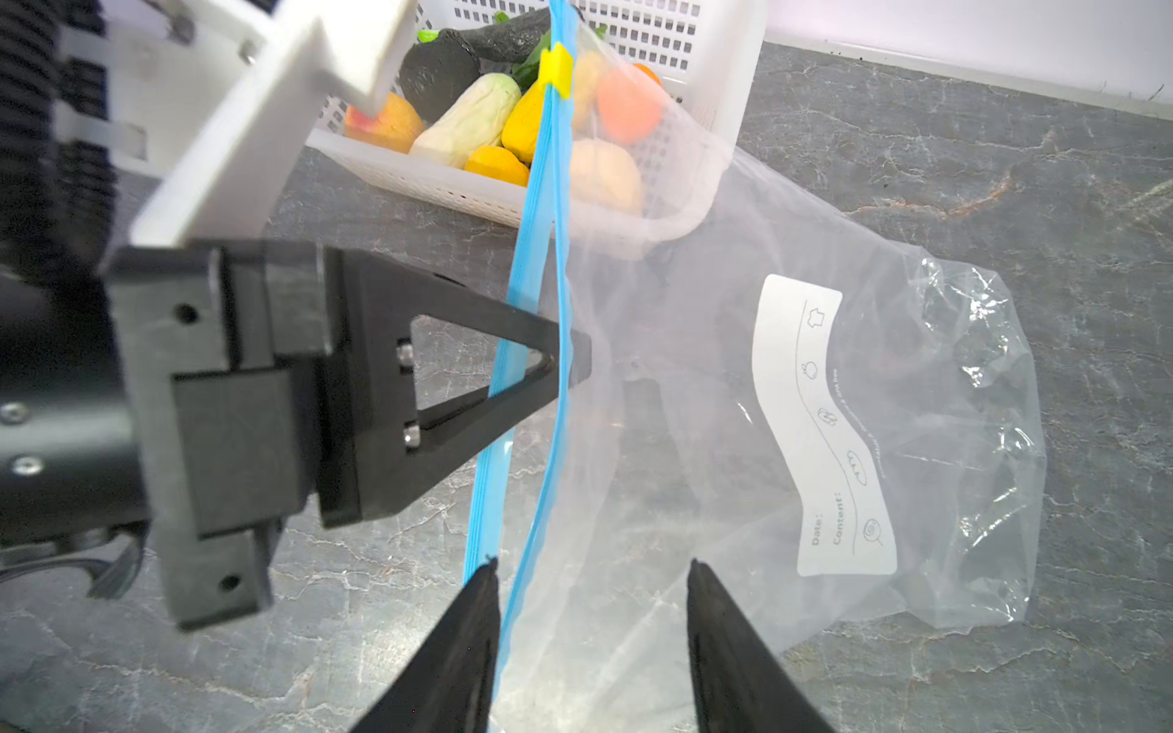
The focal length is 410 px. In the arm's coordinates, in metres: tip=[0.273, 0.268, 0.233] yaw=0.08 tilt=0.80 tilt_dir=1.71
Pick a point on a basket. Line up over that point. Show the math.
Basket: at (431, 178)
Spot straight below the gripper: (604, 530)
Offset right in the image ≈ -0.109 m
Offset up in the image ≈ 0.206 m
Image right, in the arm's axes = (cos(yaw), sin(yaw)) = (cos(0.08), sin(0.08)) = (0.997, 0.080)
Image up, in the arm's axes = (-sin(yaw), cos(yaw)) = (-0.080, 0.997)
Move = offset right × image right + offset up × image up = -0.109 × (0.997, 0.080) + 0.206 × (-0.080, 0.997) = (-0.125, 0.197) m
New position = tip + move = (0.273, 0.268) + (-0.125, 0.197) = (0.148, 0.465) m
Length of the move = √((-0.125)² + 0.197²) = 0.233 m
Lined up before the move (within 0.02 m)? 0.233 ≥ 0.02, so no
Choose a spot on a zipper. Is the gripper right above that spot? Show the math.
Zipper: at (539, 178)
Spot straight below the gripper: (604, 530)
Offset right in the image ≈ -0.016 m
Offset up in the image ≈ 0.115 m
Image right, in the arm's axes = (cos(yaw), sin(yaw)) = (cos(0.08), sin(0.08)) = (0.997, 0.080)
Image up, in the arm's axes = (-sin(yaw), cos(yaw)) = (-0.080, 0.997)
Move = offset right × image right + offset up × image up = -0.016 × (0.997, 0.080) + 0.115 × (-0.080, 0.997) = (-0.025, 0.113) m
New position = tip + move = (0.273, 0.268) + (-0.025, 0.113) = (0.248, 0.381) m
Length of the move = √((-0.025)² + 0.113²) = 0.116 m
Lined up (within 0.02 m)? 0.116 ≥ 0.02, so no
